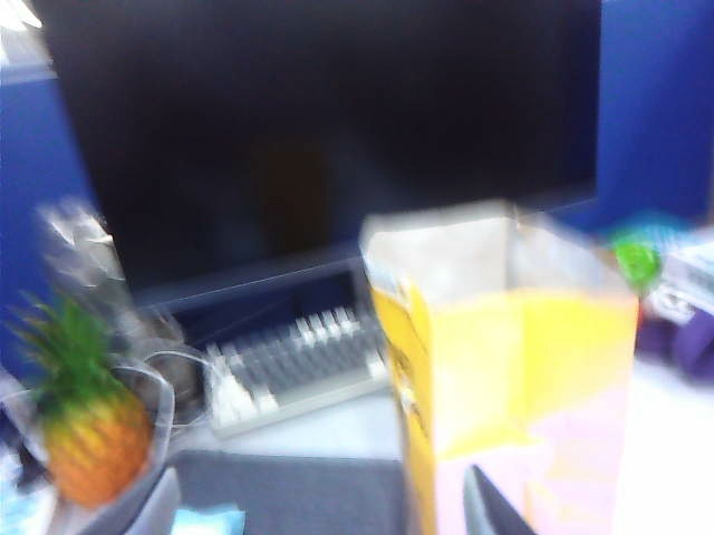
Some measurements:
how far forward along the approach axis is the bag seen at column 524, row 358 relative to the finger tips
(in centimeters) Approximately 12.7 centimeters
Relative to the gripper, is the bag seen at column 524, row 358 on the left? Nope
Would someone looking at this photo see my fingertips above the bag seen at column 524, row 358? Nope
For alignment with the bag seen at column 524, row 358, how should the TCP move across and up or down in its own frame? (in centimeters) Right: 8.4 centimeters and down: 7.5 centimeters
